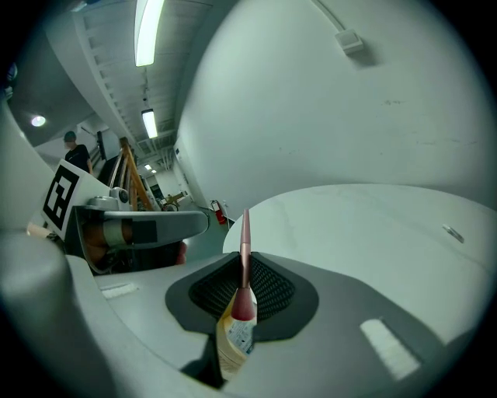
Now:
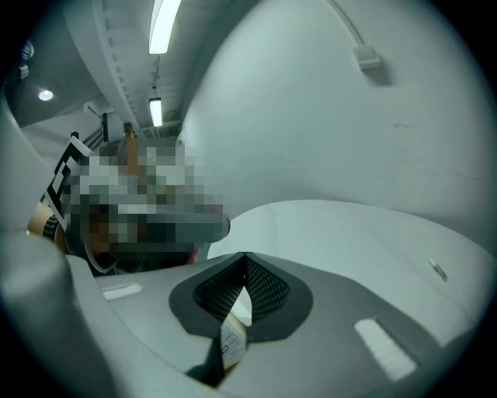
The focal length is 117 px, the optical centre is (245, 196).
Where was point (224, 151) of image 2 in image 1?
[222, 153]
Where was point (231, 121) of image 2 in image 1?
[226, 122]
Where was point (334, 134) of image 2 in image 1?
[330, 119]
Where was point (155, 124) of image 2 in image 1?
[150, 136]
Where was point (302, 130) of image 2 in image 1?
[298, 120]
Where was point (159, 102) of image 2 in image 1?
[152, 114]
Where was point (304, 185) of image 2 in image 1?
[308, 174]
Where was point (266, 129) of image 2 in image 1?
[262, 124]
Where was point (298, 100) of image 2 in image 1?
[290, 91]
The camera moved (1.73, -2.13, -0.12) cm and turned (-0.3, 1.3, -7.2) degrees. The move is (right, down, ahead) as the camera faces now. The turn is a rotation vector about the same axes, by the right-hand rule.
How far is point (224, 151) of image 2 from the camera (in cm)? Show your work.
Same point in image 1: (222, 153)
Lens distortion: small
With the camera's turn undone = (222, 153) rotated by (0.3, -1.3, 7.2) degrees = (225, 149)
Shift in y = 149 - 151 = -2 px, too small to triangulate
Depth ≈ 121.1 cm
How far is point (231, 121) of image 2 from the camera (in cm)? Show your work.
Same point in image 1: (226, 122)
Lens distortion: too large to triangulate
Depth ≈ 93.4 cm
